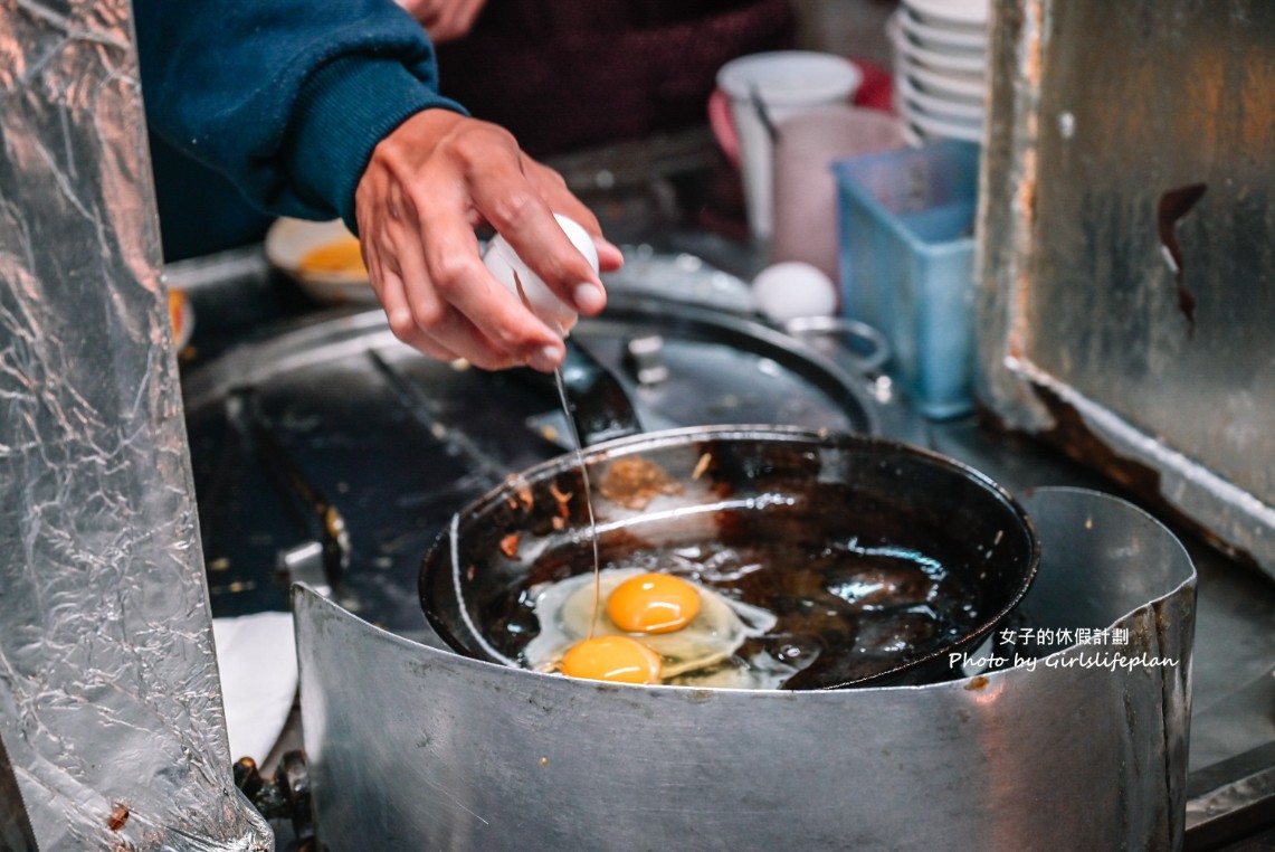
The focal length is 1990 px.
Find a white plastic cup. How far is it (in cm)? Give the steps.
Location: (778, 103)
Edges: (749, 227), (803, 51)
Size in pixels = √((803 - 749)² + (227 - 51)²) = 184 px
True size ≈ 12.5 cm
Distance = focal length × true size / size in pixels = 1990 × 12.5 / 184 = 135.2 cm
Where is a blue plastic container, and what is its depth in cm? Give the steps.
Location: (914, 265)
Edges: (896, 151), (938, 418)
Size in pixels = √((938 - 896)² + (418 - 151)²) = 270 px
True size ≈ 15.3 cm
Distance = focal length × true size / size in pixels = 1990 × 15.3 / 270 = 112.8 cm
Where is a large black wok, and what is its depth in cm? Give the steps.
Location: (761, 513)
Edges: (440, 538), (1037, 554)
Size in pixels = √((1037 - 440)² + (554 - 538)²) = 597 px
True size ≈ 27.0 cm
Distance = focal length × true size / size in pixels = 1990 × 27.0 / 597 = 90.0 cm
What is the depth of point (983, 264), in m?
1.04
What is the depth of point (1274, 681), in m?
0.88
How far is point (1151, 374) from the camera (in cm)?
95.4
